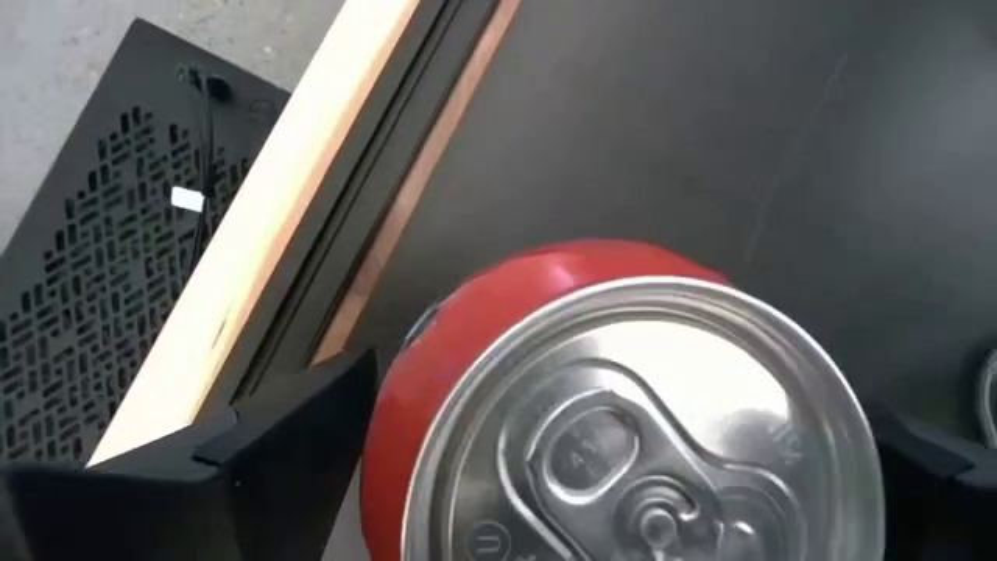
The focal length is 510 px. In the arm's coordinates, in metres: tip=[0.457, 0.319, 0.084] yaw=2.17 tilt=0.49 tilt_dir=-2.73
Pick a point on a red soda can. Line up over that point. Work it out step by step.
Red soda can: at (625, 388)
Going straight down, the gripper lands at: (550, 373)
Offset right in the picture ≈ 0.003 m
Offset up in the picture ≈ -0.001 m
Picture right, in the arm's axes = (cos(yaw), sin(yaw)) = (cos(2.17), sin(2.17)) = (-0.564, 0.826)
Picture up, in the arm's axes = (-sin(yaw), cos(yaw)) = (-0.826, -0.564)
Move = offset right · picture right + offset up · picture up = 0.003 · (-0.564, 0.826) + (-0.001) · (-0.826, -0.564) = (-0.001, 0.003) m
New position = tip + move = (0.457, 0.319) + (-0.001, 0.003) = (0.456, 0.322) m
Length of the move = √((-0.001)² + 0.003²) = 0.003 m
Already lined up (within 0.02 m)? 0.003 < 0.02, so yes
